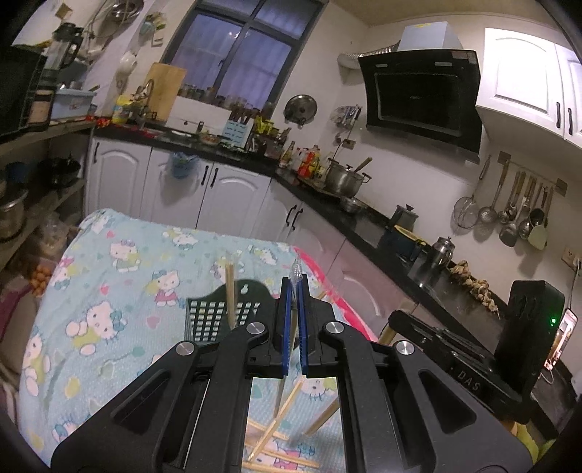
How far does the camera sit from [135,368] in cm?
23.3

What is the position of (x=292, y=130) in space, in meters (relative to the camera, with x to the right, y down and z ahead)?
(0.018, -0.920, 1.895)

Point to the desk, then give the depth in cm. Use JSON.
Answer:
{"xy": [109, 291], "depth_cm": 32.7}

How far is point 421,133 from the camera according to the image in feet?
3.409

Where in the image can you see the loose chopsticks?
(281,454)

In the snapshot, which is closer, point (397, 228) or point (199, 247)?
point (199, 247)

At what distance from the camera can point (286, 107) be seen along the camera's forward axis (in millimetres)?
1768

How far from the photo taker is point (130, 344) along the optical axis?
0.867ft

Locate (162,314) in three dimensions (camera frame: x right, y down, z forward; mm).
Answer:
(-246, 158, 357)

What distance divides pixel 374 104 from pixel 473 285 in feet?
4.196

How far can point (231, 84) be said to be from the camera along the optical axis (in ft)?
5.251

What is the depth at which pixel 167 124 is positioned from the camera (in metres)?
1.447

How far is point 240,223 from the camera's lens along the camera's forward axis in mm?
1538

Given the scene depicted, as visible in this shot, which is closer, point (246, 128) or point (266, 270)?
point (266, 270)

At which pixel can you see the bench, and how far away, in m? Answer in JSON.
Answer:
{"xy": [120, 277], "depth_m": 0.374}

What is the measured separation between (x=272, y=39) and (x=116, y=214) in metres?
2.028

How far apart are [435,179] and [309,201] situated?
0.735 m

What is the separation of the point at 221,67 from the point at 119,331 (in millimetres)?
2038

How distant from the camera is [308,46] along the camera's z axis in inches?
61.44

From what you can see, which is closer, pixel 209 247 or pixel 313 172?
pixel 209 247
